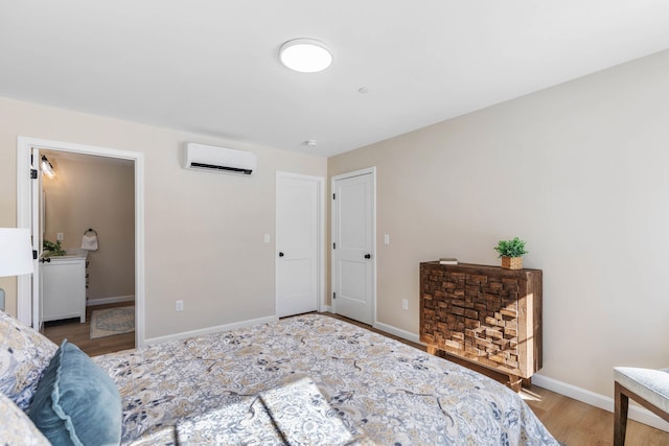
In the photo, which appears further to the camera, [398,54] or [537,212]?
[537,212]

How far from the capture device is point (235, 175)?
3.90 metres

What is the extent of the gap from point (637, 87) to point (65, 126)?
460 cm

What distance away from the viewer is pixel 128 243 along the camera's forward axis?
18.2 feet

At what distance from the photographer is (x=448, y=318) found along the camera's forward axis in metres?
2.72

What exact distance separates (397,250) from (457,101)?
1.71 metres

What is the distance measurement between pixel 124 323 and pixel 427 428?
4.45 m

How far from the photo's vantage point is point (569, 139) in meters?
2.35

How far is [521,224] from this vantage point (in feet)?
8.54

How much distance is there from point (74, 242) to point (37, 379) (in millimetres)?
5263

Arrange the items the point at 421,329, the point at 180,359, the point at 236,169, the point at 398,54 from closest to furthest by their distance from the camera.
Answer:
1. the point at 180,359
2. the point at 398,54
3. the point at 421,329
4. the point at 236,169

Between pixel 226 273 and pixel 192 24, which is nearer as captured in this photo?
pixel 192 24

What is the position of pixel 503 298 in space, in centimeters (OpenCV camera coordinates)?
(129, 57, 238)

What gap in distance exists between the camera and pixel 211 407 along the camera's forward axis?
45.0 inches

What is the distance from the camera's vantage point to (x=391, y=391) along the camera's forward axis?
1.26m

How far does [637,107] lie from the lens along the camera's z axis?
2.06 m

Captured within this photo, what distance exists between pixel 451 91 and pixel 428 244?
1.54 m

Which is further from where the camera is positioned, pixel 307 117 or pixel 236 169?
pixel 236 169

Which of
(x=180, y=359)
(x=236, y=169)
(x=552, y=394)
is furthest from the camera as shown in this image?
(x=236, y=169)

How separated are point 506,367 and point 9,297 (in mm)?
4145

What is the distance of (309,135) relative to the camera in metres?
3.65

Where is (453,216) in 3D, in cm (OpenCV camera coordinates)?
(118, -6, 311)

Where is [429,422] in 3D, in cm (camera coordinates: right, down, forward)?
(33, 69, 107)
